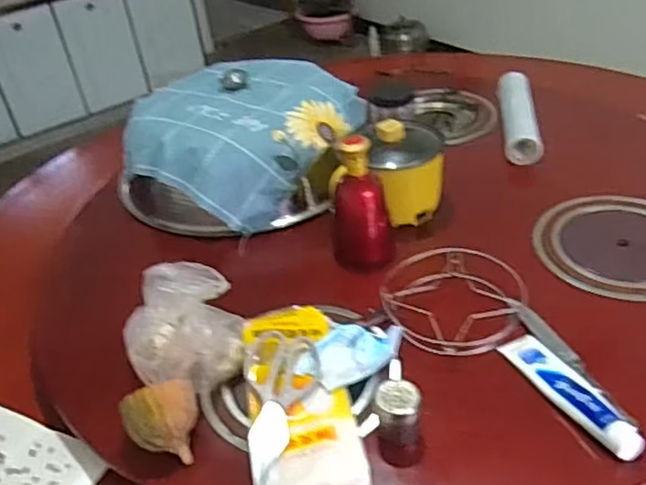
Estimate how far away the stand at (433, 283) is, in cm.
93.1
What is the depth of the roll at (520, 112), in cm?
132.7
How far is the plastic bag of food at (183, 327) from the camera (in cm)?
84.1
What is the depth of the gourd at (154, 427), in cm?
77.9
